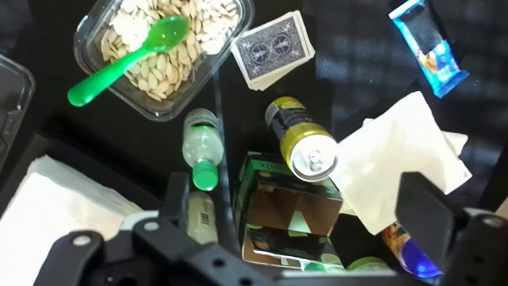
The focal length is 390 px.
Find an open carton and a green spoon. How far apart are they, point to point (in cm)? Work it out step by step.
Open carton: pixel (288, 212), depth: about 48.7 cm
Green spoon: pixel (119, 72), depth: about 42.9 cm
Gap across the image: about 25.6 cm
Depth gap = 48.7 - 42.9 = 5.8 cm
Distance = sqrt(gap across the image^2 + depth gap^2) = sqrt(25.6^2 + 5.8^2) = 26.2 cm
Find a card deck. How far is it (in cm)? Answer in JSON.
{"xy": [275, 48], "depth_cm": 51.0}
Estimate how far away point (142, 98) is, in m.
0.494
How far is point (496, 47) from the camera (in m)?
0.547
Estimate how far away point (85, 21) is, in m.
0.426
